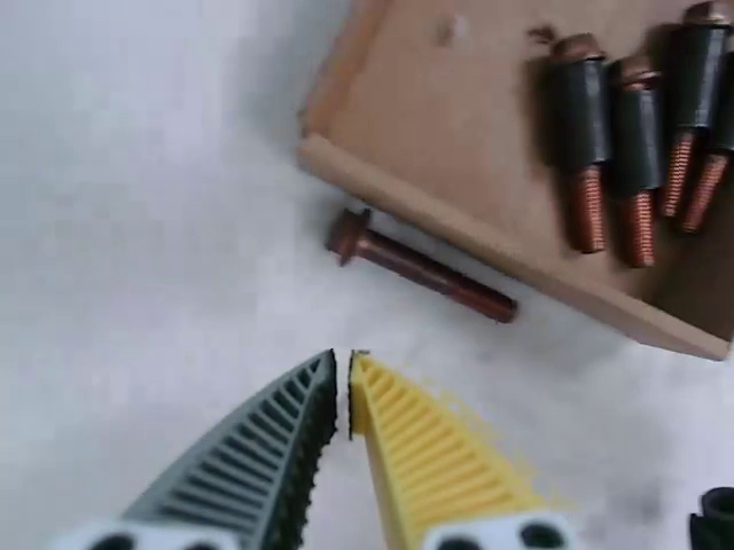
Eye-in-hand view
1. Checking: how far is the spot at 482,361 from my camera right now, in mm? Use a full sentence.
The camera sees the spot at 482,361 at a depth of 180 millimeters.
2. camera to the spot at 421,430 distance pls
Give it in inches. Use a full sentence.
Looking through the camera, the spot at 421,430 is about 4.0 inches away.
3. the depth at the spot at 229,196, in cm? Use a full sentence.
The spot at 229,196 has a depth from the camera of 16.2 centimeters.
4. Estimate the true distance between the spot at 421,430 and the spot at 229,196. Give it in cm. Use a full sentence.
The distance separating the spot at 421,430 and the spot at 229,196 is roughly 9.6 centimeters.
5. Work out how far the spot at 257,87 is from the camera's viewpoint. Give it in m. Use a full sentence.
Looking through the camera, the spot at 257,87 is about 0.159 meters away.
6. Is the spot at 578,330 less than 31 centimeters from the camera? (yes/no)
Yes
